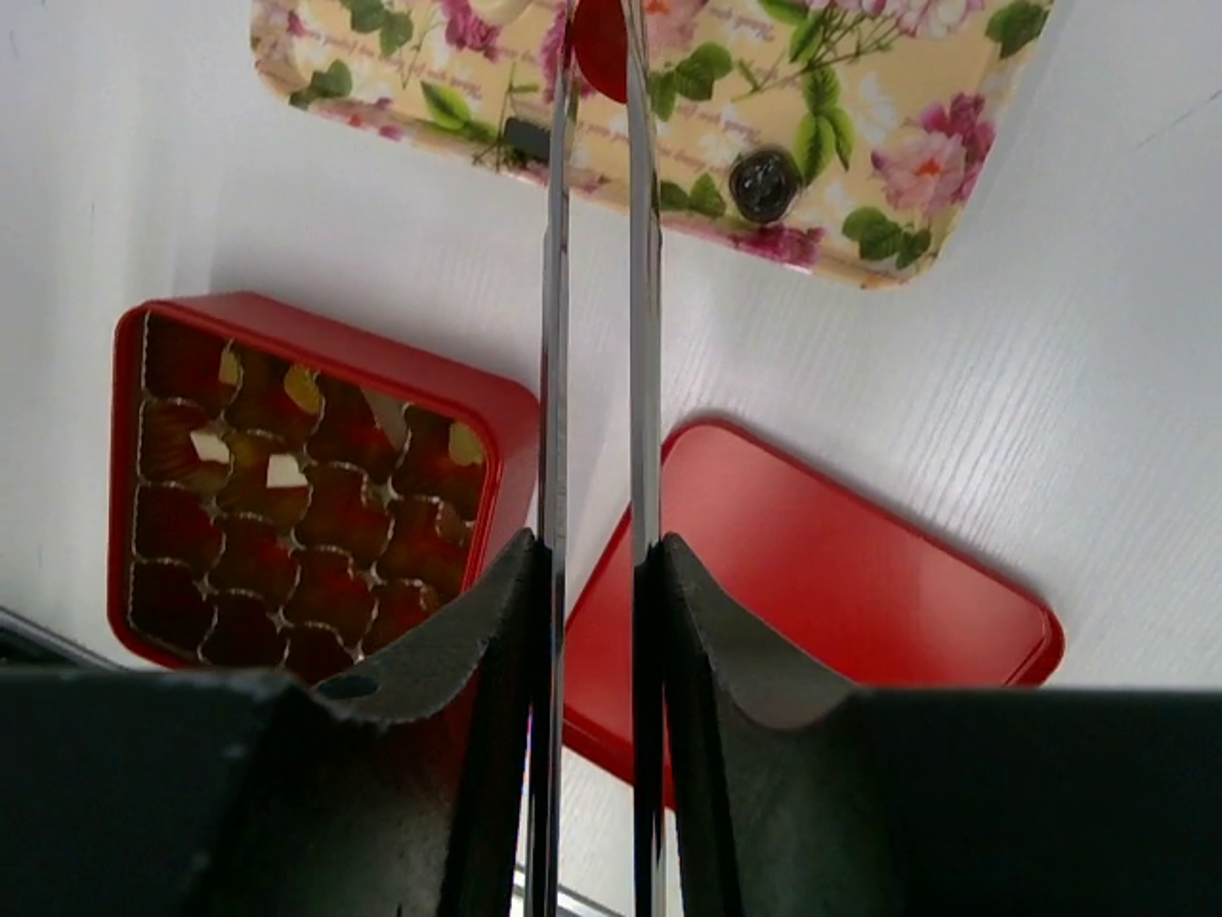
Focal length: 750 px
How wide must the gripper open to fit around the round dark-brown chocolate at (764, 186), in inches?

1.0 in.

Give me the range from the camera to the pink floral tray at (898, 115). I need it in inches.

10.6 in.

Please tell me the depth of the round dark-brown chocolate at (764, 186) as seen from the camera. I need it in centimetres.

27.5 cm.

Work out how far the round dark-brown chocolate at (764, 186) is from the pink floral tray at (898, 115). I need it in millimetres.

54 mm.

